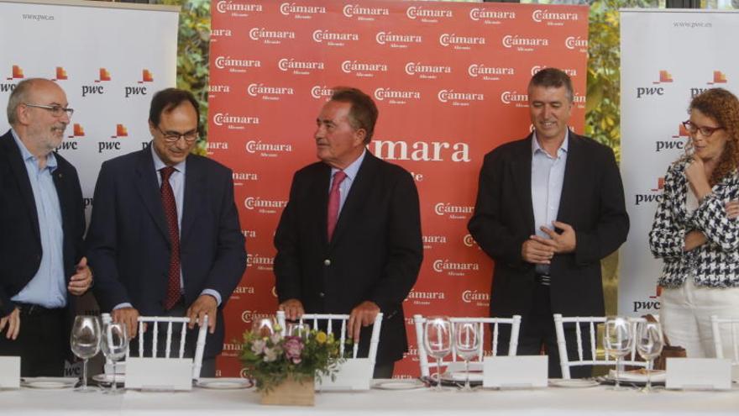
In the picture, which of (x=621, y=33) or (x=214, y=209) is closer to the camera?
(x=214, y=209)

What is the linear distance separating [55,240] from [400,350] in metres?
1.55

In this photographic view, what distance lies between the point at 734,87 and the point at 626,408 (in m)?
3.20

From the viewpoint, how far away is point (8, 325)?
4617mm

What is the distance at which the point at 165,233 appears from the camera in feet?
15.5

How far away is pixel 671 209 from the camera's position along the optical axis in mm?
5043

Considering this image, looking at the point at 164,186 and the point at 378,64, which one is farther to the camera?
the point at 378,64

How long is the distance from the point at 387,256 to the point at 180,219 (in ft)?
2.99

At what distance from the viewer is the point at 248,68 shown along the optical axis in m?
5.76

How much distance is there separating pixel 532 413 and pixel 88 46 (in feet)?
11.8

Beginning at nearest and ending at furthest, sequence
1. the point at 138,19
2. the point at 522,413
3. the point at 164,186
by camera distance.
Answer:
the point at 522,413 → the point at 164,186 → the point at 138,19

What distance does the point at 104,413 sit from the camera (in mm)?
2875

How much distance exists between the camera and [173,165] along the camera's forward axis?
479cm

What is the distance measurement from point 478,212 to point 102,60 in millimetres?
2080

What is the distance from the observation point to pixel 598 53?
6090 millimetres

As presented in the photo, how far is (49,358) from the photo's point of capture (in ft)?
15.6

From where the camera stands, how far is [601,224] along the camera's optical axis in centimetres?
514

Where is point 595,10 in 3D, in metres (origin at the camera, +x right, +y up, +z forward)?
(1.22, 1.07, 6.05)

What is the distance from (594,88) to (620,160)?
1.48 ft

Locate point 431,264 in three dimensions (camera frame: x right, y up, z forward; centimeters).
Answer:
(32, -29, 574)

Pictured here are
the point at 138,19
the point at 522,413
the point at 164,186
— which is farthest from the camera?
the point at 138,19

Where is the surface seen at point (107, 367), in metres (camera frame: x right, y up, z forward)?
(-0.83, -0.51, 3.55)

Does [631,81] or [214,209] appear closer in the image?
[214,209]
